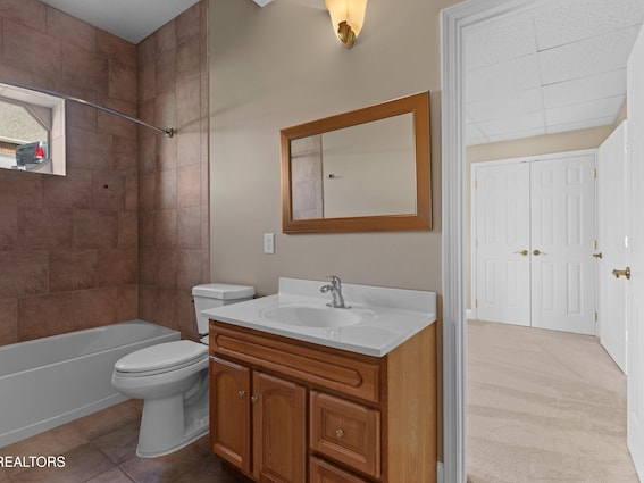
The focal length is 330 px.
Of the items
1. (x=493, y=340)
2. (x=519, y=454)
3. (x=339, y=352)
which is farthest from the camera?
(x=493, y=340)

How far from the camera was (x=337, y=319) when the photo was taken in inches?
58.8

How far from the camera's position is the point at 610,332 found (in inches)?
118

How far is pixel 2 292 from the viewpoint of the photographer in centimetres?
232

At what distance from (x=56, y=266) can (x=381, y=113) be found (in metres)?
2.68

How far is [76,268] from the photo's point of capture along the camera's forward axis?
2.68m

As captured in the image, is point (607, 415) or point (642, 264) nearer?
point (642, 264)

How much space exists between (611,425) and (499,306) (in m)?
2.45

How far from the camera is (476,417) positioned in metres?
2.02

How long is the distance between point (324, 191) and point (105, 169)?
2.19 metres

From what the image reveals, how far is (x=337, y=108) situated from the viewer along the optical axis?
5.55 ft

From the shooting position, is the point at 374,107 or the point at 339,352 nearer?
the point at 339,352

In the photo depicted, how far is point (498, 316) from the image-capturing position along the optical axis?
426 cm

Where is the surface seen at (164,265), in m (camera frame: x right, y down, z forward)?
(-1.34, 0.20, 2.80)

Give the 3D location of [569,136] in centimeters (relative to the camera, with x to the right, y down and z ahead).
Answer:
(289, -122, 378)

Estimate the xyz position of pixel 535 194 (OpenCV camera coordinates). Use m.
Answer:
(2.61, -0.57, 3.96)

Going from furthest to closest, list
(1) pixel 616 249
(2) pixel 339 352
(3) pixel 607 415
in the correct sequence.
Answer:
(1) pixel 616 249
(3) pixel 607 415
(2) pixel 339 352

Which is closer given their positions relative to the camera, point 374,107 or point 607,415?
point 374,107

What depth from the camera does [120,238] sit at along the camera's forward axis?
2.95 metres

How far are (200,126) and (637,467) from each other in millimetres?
3181

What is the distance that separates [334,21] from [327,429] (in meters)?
1.73

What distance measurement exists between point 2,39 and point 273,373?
9.66ft

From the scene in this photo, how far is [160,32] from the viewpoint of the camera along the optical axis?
2.80 meters
